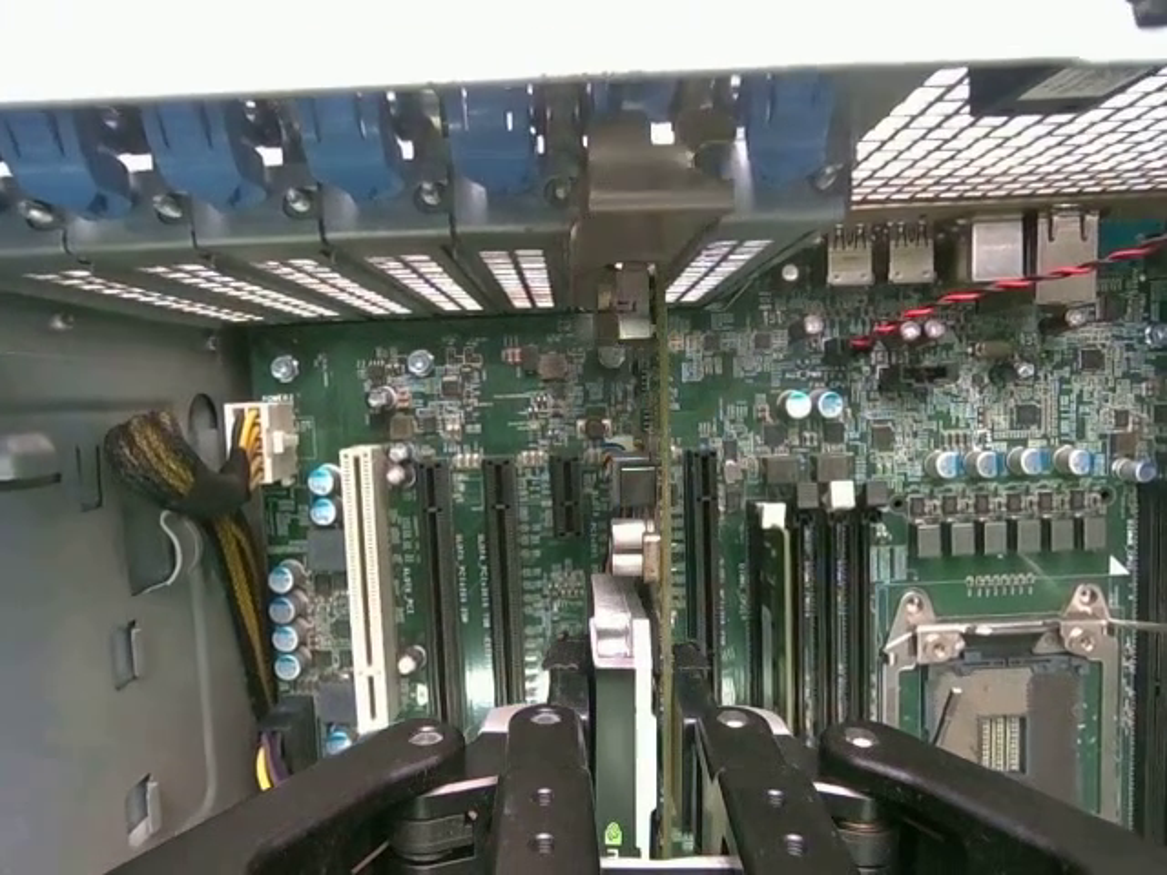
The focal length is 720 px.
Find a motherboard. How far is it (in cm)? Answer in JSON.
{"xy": [905, 518], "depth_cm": 22.5}
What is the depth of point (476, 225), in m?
0.113
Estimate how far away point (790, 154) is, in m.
0.102
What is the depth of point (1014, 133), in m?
0.137
